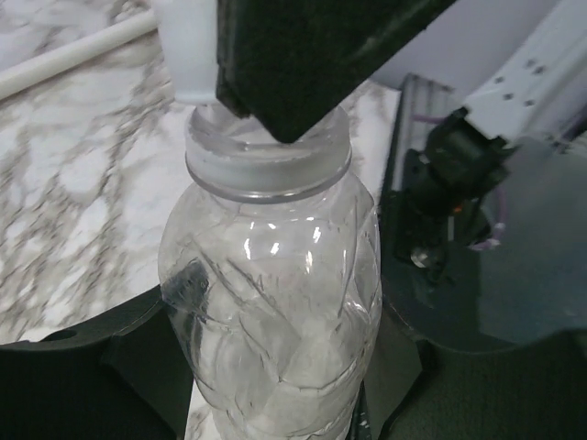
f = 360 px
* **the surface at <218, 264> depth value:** 7.7 centimetres.
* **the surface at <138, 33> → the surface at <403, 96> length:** 44.1 centimetres.
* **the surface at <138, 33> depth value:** 54.1 centimetres.
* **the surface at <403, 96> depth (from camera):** 63.0 centimetres.
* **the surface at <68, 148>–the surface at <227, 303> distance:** 43.1 centimetres.
